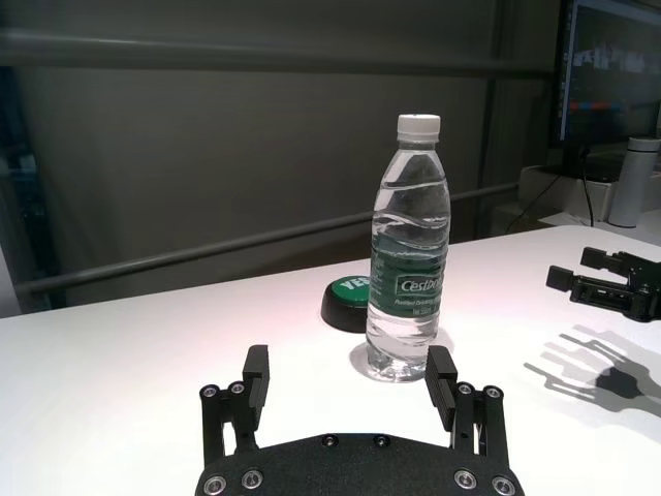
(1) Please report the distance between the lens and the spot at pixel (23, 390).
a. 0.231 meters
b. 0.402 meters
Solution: b
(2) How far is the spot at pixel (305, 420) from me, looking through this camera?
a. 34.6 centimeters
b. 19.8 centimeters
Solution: a
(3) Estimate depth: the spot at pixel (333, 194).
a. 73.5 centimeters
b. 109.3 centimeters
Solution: b
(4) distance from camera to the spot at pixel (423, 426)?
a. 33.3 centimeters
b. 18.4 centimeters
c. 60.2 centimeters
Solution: a
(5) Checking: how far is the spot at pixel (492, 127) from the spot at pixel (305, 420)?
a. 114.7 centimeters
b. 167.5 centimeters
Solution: a
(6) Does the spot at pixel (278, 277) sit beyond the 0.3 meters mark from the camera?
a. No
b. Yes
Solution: b
